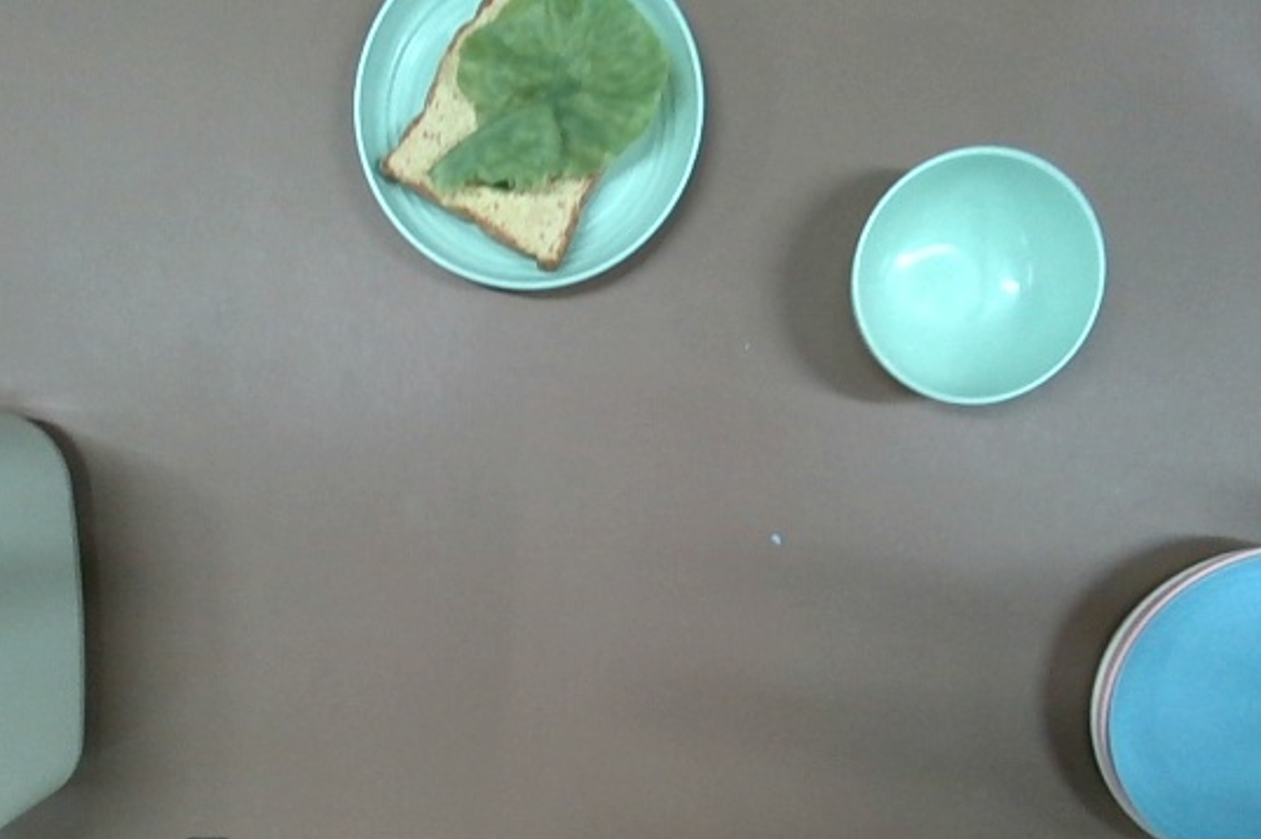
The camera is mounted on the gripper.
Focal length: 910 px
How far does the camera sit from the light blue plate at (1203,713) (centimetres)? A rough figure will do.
Maybe 55 cm.
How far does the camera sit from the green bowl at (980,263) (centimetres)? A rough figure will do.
Maybe 52 cm.
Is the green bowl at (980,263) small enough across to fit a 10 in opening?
yes
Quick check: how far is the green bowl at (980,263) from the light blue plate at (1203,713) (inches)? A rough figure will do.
About 12 in apart.
